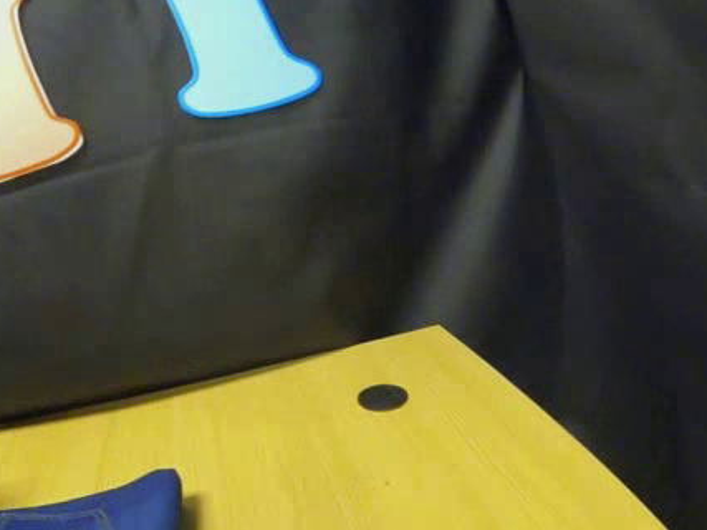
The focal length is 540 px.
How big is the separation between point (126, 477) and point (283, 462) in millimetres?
162

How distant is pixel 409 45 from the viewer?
656 mm

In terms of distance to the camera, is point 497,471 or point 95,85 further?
point 95,85

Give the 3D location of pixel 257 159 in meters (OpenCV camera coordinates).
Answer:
(-0.104, -0.139, 0.601)

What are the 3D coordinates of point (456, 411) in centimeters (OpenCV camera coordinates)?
(11.0, 15.7, 51.1)

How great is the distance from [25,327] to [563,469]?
1.999 feet

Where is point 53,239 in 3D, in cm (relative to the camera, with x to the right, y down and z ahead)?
(-33.4, -4.3, 53.3)

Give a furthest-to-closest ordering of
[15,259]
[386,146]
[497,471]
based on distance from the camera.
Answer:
[386,146], [15,259], [497,471]

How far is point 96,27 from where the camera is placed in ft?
1.729

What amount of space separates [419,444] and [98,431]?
1.229 ft

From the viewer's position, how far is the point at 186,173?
1.887ft

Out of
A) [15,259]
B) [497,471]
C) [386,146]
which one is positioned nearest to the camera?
[497,471]

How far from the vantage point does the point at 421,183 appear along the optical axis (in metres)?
0.692

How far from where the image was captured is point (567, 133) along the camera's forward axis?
710 mm

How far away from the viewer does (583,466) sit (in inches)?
15.86

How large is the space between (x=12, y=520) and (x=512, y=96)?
33.42 inches

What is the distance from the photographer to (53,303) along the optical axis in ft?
1.799

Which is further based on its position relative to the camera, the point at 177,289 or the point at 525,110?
the point at 525,110

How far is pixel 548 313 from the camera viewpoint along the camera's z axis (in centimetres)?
80.3

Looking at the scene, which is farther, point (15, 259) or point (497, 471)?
point (15, 259)

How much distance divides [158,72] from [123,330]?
1.176ft

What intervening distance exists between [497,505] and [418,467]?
0.087 meters

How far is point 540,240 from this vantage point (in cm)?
77.0
